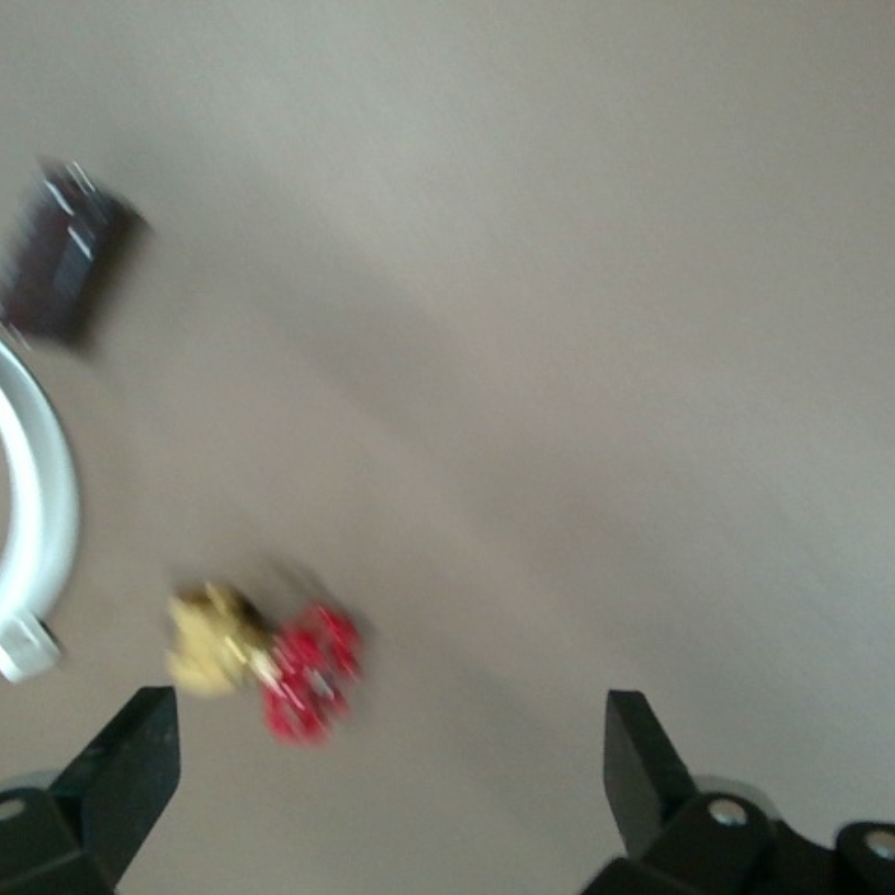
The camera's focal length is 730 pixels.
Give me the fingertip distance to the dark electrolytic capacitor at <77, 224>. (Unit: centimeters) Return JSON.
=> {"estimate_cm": 21.3}
